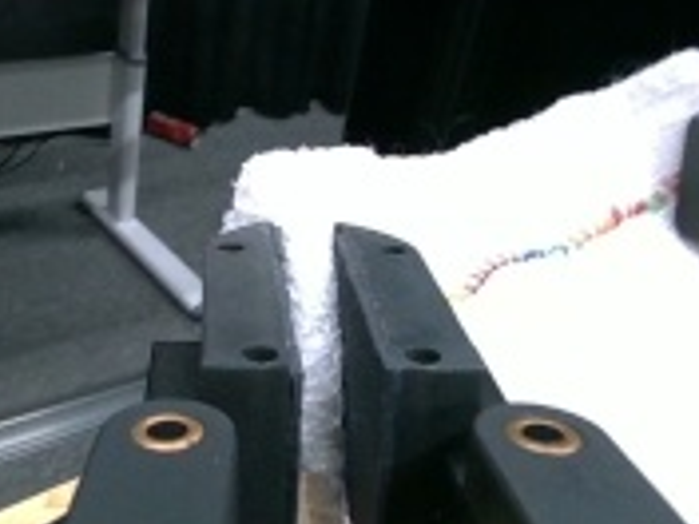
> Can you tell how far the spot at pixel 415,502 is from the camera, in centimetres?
The spot at pixel 415,502 appears at a camera distance of 8 cm.
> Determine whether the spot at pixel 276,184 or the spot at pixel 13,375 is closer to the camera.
In the depth comparison of the spot at pixel 276,184 and the spot at pixel 13,375, the closer one is the spot at pixel 276,184.
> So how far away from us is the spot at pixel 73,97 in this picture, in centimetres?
The z-distance from the camera to the spot at pixel 73,97 is 167 cm.
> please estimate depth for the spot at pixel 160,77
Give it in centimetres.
Measured from the camera, the spot at pixel 160,77 is 224 cm away.
